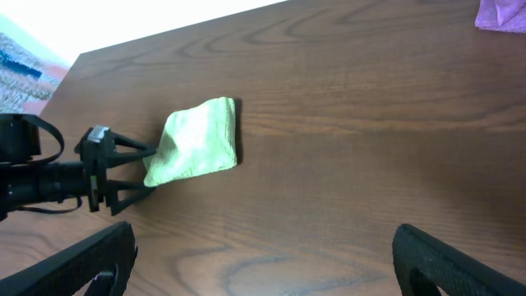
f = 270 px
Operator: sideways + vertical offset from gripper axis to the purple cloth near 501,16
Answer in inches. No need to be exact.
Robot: 12 in right; 3 in up
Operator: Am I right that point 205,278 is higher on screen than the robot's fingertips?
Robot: no
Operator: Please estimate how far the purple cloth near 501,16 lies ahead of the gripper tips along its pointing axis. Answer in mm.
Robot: 313 mm
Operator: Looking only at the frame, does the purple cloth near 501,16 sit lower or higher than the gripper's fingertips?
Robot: higher
